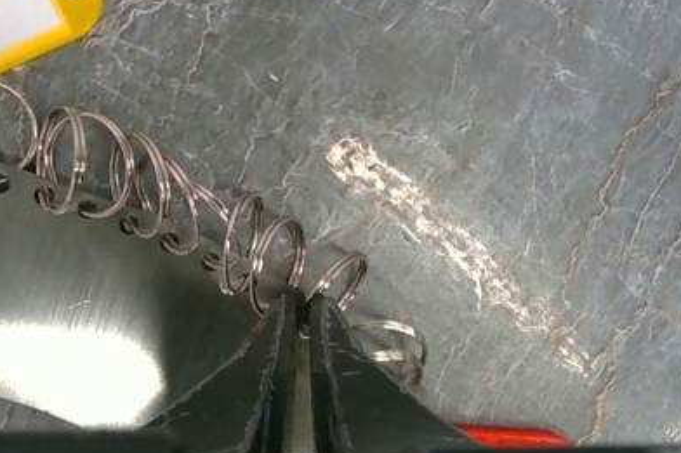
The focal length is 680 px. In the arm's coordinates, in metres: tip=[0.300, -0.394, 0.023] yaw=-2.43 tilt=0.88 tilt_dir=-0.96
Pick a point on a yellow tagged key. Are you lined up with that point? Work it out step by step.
Yellow tagged key: pixel (13, 9)
Spot straight below the gripper: (303, 315)
Gap right in the image ~ -0.062 m
Gap up in the image ~ 0.066 m
Image right, in the arm's axes = (cos(yaw), sin(yaw)) = (cos(-2.43), sin(-2.43)) = (-0.757, -0.653)
Image up, in the arm's axes = (-sin(yaw), cos(yaw)) = (0.653, -0.757)
Move = gap right * image right + gap up * image up = -0.062 * (-0.757, -0.653) + 0.066 * (0.653, -0.757) = (0.090, -0.009) m
Goal = tip + move = (0.300, -0.394) + (0.090, -0.009) = (0.390, -0.403) m
Distance to move = sqrt(0.090**2 + (-0.009)**2) = 0.090 m
Lined up (within 0.02 m)? 0.090 >= 0.02, so no
